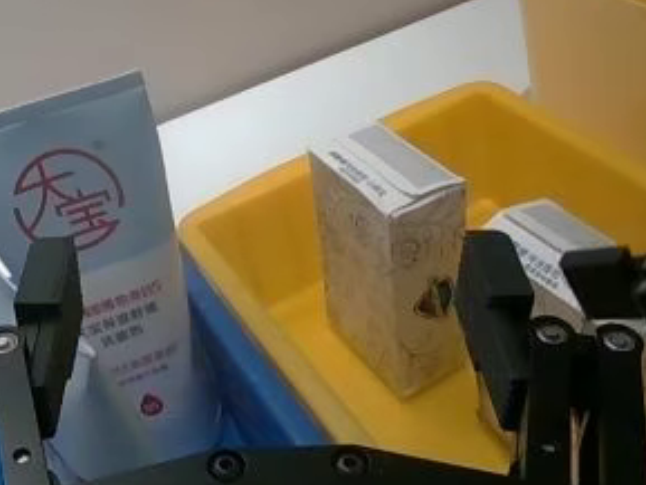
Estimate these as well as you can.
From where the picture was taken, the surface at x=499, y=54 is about 61 centimetres away.
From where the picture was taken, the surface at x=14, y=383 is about 15 centimetres away.
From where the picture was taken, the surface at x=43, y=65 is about 53 centimetres away.
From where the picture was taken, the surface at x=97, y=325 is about 28 centimetres away.
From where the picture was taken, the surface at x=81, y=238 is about 26 centimetres away.
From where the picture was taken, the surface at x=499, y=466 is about 36 centimetres away.
